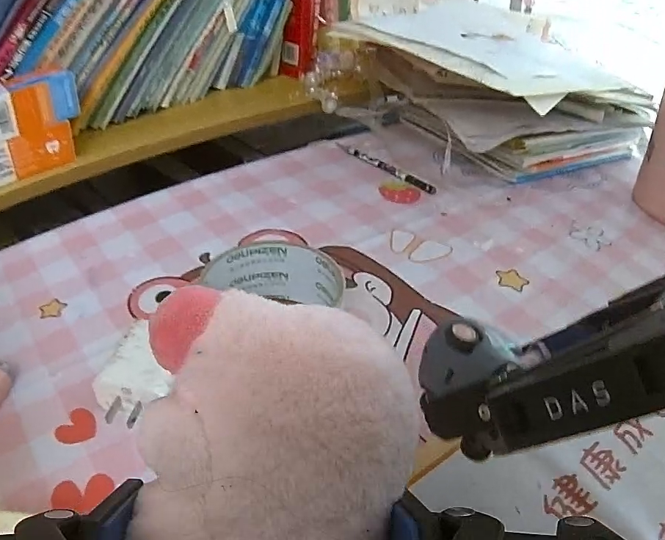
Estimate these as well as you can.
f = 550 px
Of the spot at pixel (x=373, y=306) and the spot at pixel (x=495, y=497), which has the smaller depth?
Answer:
The spot at pixel (x=495, y=497).
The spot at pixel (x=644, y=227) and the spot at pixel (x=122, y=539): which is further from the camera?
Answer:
The spot at pixel (x=644, y=227).
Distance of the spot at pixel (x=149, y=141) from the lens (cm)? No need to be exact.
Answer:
Approx. 48 cm.
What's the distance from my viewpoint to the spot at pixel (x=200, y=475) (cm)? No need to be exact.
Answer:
Approx. 11 cm.
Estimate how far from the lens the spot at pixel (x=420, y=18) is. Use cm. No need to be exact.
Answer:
Approx. 55 cm.
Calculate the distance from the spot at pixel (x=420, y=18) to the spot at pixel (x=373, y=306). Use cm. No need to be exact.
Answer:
Approx. 36 cm.
